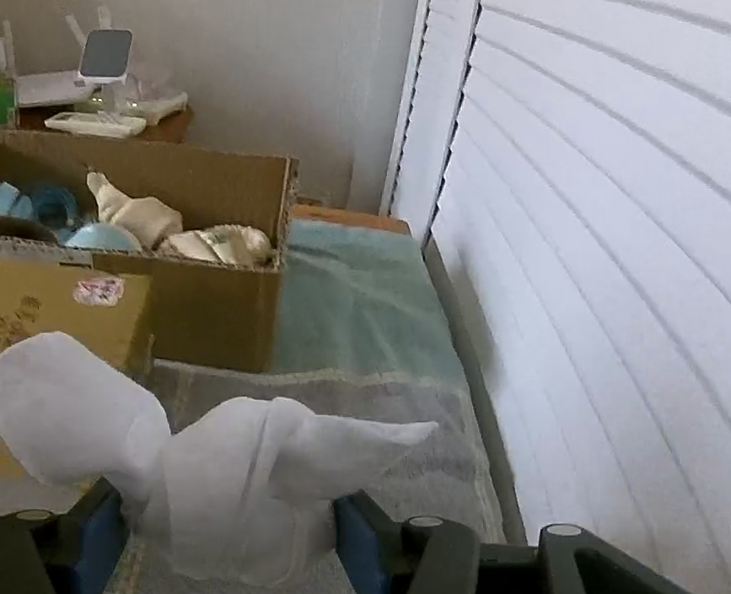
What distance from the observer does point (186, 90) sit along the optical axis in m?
0.951

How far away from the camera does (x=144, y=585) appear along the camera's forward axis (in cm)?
20.0

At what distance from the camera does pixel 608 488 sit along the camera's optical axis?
0.711 feet

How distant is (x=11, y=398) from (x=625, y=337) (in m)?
0.207

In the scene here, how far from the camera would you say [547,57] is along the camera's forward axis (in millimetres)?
325

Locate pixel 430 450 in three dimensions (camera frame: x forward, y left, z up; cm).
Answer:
(28.4, -3.1, -7.0)

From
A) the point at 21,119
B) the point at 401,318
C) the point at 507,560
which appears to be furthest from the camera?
the point at 21,119

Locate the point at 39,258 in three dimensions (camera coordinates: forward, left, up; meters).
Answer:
(0.274, 0.156, 0.021)

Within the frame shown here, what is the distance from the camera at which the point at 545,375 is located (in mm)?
290

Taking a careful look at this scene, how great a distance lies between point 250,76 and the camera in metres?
0.954

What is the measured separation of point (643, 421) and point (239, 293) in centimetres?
18.6

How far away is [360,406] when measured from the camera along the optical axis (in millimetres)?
304

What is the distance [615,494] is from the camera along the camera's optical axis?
0.210 m

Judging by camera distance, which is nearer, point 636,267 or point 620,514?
point 620,514

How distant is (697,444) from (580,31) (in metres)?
0.206

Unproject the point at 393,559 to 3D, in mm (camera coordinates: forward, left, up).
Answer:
(92, -6, -40)

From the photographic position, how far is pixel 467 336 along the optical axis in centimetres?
40.8

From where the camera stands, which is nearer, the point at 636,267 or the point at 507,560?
the point at 507,560

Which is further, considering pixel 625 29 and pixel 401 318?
pixel 401 318

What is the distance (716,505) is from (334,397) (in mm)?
192

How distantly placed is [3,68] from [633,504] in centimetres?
87.3

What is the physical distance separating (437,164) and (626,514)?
1.288ft

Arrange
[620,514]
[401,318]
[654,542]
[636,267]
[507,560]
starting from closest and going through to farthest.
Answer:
[507,560], [654,542], [620,514], [636,267], [401,318]
